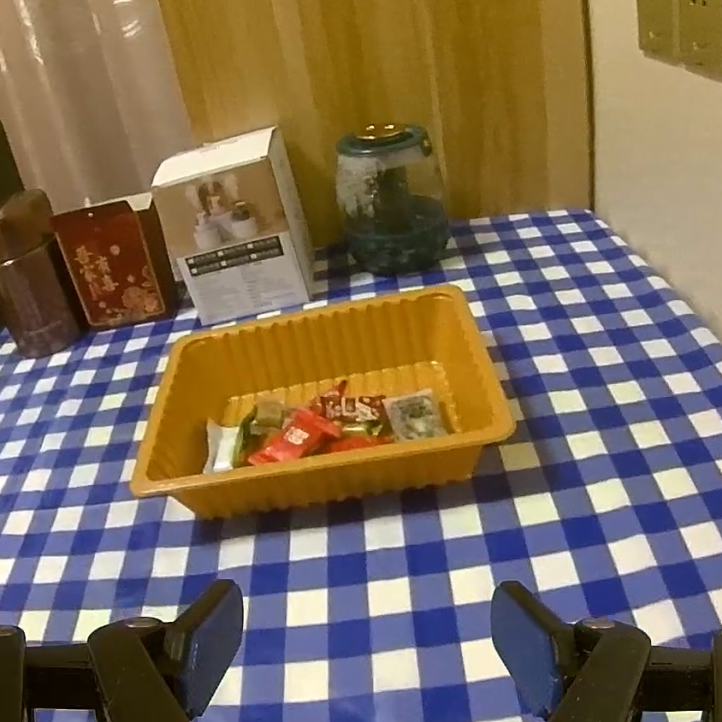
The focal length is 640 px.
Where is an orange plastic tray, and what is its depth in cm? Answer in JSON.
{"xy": [394, 345], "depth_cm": 58.7}
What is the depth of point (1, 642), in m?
0.078
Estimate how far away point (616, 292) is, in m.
0.640
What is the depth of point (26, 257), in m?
0.660
